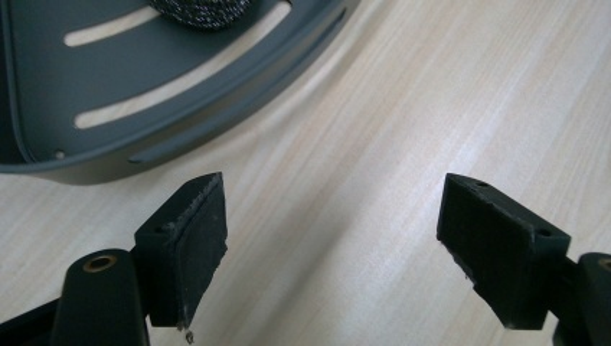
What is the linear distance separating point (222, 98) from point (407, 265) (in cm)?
11.4

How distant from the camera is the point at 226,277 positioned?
0.142m

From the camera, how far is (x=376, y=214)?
0.153 m

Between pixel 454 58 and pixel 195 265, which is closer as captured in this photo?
pixel 195 265

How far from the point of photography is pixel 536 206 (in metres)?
0.163

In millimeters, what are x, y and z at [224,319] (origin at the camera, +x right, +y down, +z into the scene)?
(-37, 65, 139)

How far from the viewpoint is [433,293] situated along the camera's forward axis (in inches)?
5.95

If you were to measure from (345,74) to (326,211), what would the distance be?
0.071 m

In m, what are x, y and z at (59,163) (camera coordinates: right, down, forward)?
(-0.081, -0.003, 0.102)

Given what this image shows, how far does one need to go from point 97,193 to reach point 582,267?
0.552 ft

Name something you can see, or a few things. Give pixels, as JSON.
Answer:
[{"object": "ball", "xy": [201, 12]}]

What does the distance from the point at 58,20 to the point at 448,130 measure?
200 mm

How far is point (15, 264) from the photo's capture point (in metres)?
0.133

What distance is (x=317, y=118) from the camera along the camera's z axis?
156mm

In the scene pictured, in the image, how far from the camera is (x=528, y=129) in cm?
16.9

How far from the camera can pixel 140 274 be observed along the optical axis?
0.217 ft

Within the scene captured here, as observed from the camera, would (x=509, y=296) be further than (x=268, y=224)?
No

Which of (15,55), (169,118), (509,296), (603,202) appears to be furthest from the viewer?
(603,202)
